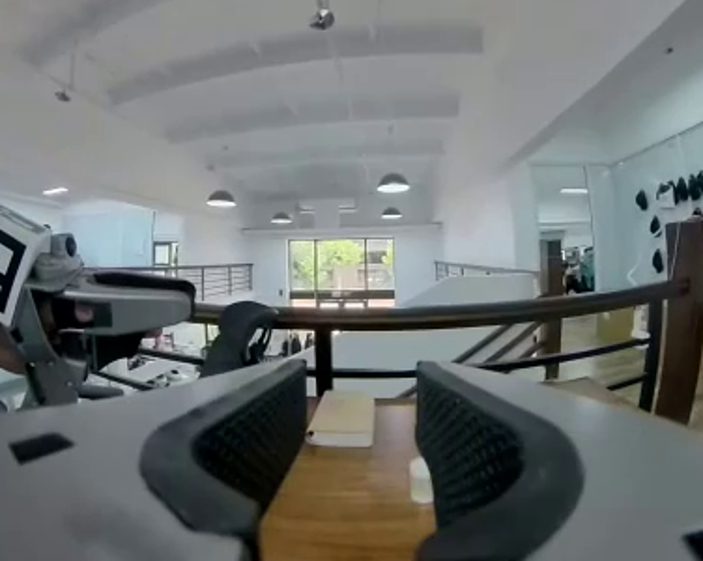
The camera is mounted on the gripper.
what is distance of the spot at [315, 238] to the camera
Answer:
The depth of the spot at [315, 238] is 5.87 m.
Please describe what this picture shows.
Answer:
A wide-angle view from between two black-padded gripper jaws shows a tan, box-like object and a small white cylindrical object, with a dark railing and a bright, high-ceilinged interior with pendant lamps and a large window beyond.
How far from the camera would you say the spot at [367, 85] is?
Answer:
The range from the camera to the spot at [367, 85] is 3.43 m.
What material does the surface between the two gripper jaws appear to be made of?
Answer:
It appears to be made of wood.
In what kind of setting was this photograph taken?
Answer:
An upper level of a bright indoor space
